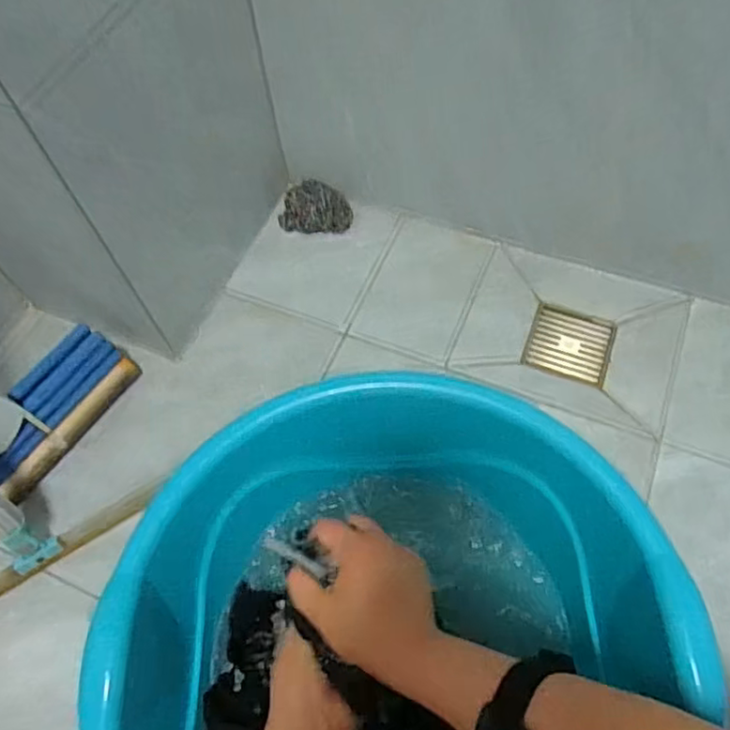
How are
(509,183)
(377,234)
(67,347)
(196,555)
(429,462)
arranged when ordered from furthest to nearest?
(377,234) > (509,183) > (67,347) > (429,462) > (196,555)

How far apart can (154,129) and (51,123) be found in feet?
0.430

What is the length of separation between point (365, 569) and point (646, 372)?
501 millimetres

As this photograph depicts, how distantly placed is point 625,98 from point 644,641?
0.519 m

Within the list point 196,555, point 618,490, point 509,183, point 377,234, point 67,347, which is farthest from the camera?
point 377,234

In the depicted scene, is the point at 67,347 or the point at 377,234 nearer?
the point at 67,347

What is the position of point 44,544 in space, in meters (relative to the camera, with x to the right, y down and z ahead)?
(-0.351, 0.197, 0.672)

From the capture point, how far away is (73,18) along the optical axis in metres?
0.488

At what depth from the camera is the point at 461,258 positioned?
85.0 cm

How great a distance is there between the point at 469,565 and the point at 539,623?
0.087m

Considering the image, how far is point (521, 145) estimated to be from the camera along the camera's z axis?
738 millimetres

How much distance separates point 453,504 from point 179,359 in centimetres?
40.2

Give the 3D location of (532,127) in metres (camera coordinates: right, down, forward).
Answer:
(0.193, -0.275, 0.708)

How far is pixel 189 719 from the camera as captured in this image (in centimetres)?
53.2

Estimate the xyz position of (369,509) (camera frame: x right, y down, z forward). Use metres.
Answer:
(0.005, 0.155, 0.660)

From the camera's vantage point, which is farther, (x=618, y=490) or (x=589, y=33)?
(x=589, y=33)

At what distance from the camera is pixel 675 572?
0.464 m

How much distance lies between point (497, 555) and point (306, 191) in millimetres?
549

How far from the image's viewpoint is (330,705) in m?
0.418

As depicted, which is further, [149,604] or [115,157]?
[115,157]

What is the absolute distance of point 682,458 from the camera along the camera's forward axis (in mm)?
702

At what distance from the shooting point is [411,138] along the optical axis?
798 mm

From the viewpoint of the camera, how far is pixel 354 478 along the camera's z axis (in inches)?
25.87
